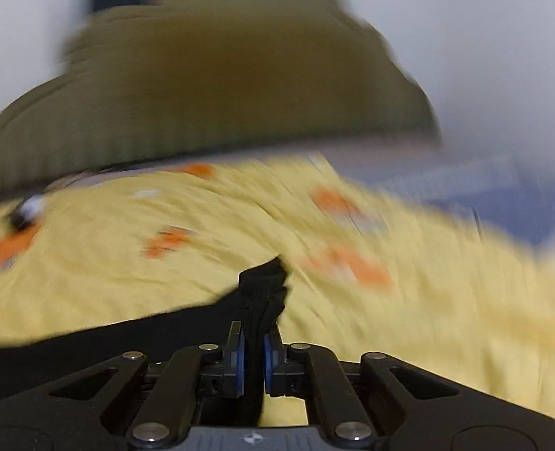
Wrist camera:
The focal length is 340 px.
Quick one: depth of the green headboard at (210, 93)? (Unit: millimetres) The depth is 1148 mm.
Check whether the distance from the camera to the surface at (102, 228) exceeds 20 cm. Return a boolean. True
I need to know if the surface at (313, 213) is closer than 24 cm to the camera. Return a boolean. False
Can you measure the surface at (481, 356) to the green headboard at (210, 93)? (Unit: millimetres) They're about 1160 mm apart.
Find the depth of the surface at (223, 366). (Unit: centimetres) Looks like 9.4 cm.
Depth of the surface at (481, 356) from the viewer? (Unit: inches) That's 8.2 in.
